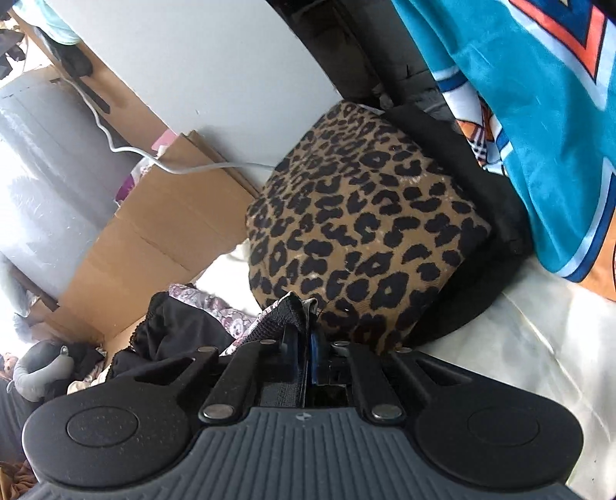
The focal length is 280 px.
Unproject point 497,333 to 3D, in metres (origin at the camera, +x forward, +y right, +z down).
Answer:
(0.165, 0.136, 0.052)

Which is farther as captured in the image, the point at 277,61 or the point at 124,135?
the point at 124,135

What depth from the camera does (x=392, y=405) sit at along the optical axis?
0.060m

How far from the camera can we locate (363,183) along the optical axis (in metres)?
0.231

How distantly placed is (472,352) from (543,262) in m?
0.088

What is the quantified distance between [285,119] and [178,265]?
360 mm

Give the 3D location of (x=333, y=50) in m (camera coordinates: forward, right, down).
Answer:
(0.518, 0.065, -0.475)

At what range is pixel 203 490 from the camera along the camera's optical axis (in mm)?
35

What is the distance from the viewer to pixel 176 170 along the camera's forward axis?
0.380 m

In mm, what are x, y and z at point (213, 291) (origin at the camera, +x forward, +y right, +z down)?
(434, -144, 48)

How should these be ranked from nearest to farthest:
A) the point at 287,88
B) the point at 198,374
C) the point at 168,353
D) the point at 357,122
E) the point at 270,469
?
the point at 270,469, the point at 198,374, the point at 357,122, the point at 287,88, the point at 168,353

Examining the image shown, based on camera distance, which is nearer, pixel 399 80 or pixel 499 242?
pixel 499 242

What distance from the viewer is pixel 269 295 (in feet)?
0.804

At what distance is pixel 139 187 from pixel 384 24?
0.549m

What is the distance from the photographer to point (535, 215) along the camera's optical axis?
0.521ft

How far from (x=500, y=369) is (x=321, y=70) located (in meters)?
0.417

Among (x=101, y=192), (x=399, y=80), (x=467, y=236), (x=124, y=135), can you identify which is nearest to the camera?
(x=467, y=236)

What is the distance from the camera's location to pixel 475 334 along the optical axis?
0.578 ft

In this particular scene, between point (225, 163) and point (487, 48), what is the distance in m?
0.371

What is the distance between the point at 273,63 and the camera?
1.100ft

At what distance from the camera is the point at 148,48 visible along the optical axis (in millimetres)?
283

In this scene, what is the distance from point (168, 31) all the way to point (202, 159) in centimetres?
21.5

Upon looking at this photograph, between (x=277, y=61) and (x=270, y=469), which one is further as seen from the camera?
(x=277, y=61)
